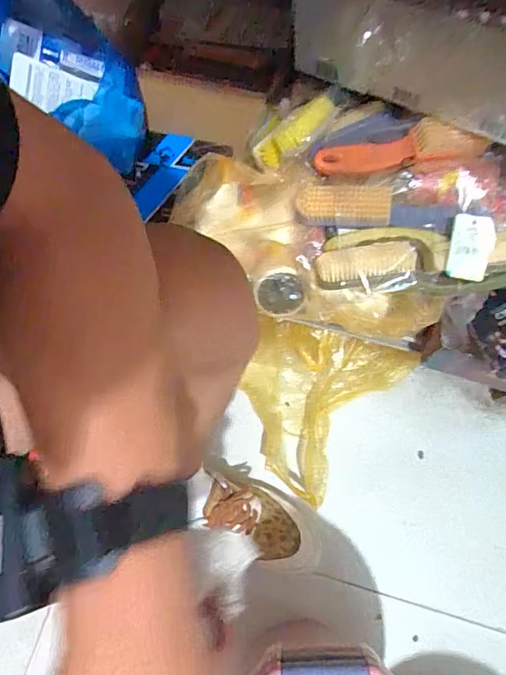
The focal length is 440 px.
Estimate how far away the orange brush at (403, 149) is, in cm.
48.8
